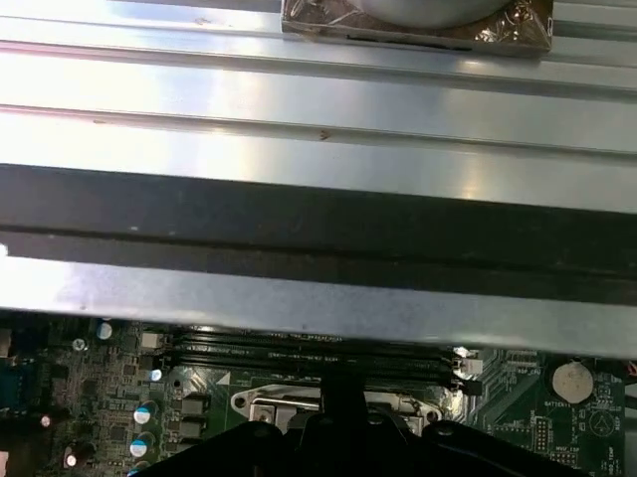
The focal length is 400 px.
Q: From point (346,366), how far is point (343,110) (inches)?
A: 5.7 inches
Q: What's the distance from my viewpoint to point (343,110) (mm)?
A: 234 millimetres
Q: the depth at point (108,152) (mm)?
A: 230 millimetres
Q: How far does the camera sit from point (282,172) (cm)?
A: 23.2 centimetres
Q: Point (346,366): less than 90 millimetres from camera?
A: no
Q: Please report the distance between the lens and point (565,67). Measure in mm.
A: 235 millimetres
